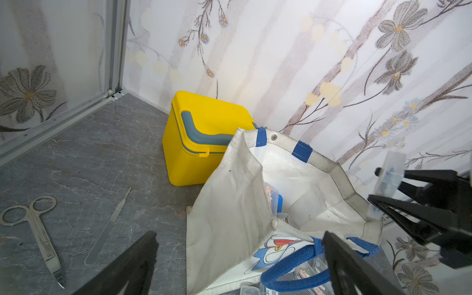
<question>Which way, right or left, would I slide the gripper in a photo edit to move it toward the thin metal blade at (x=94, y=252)?
A. right
B. left</question>
<answer>B</answer>
<question>After turning this image 90 degrees to the left, is the thin metal blade in the top or bottom half?
A. bottom
B. top</question>
<answer>A</answer>
